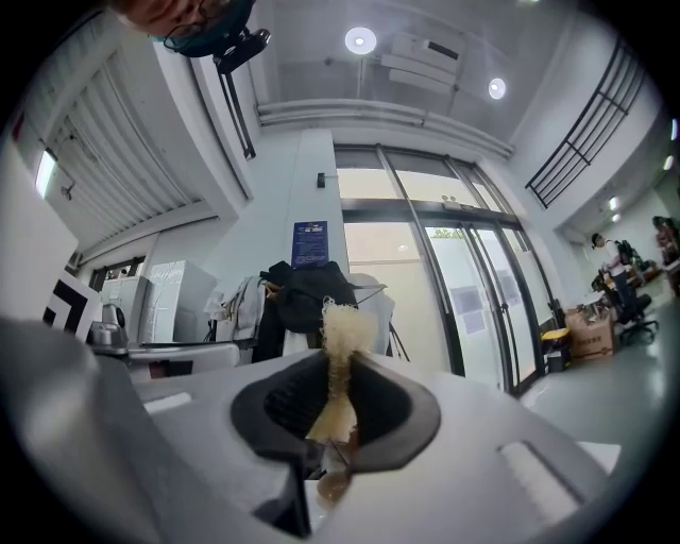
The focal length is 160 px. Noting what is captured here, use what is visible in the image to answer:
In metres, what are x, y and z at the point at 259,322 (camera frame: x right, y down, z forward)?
(-0.405, 0.255, 0.715)

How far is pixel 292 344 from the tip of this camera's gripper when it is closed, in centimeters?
60.4

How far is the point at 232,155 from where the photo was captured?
107.9 centimetres

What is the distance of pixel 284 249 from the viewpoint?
4.213 feet

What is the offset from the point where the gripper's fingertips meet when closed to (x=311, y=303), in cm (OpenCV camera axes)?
(-11.9, 8.3, 54.4)

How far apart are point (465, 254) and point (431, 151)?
2833mm

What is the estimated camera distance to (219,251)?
1.265 metres

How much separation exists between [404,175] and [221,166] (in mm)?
2672

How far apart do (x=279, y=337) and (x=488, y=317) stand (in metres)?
2.196

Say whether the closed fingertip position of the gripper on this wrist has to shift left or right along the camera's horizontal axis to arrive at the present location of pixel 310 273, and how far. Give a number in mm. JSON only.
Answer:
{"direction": "left", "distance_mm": 159}

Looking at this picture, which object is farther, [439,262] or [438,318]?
[439,262]

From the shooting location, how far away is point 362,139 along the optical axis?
269.9cm

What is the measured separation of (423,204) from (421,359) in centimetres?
194.1

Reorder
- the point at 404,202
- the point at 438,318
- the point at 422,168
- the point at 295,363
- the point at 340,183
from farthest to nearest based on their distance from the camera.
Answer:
the point at 422,168 > the point at 340,183 > the point at 404,202 > the point at 438,318 > the point at 295,363

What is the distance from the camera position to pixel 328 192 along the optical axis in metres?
1.587

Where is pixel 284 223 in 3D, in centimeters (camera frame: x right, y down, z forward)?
(-53.5, -43.8, 139.9)

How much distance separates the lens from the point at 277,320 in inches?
26.91

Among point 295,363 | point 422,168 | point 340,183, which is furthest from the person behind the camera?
point 422,168

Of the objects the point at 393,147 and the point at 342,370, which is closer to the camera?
the point at 342,370

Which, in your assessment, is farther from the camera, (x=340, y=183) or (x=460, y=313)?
(x=340, y=183)

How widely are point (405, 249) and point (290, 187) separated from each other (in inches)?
59.17

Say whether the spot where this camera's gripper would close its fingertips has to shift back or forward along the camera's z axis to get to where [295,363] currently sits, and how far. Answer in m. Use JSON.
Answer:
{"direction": "back", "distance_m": 0.027}

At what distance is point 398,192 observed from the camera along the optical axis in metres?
2.127

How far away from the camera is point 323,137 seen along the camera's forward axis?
86.70 inches

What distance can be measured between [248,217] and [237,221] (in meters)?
0.120

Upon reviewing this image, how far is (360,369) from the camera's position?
3.42 inches

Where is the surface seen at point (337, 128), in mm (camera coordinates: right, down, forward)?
(-88, -2728, 2444)
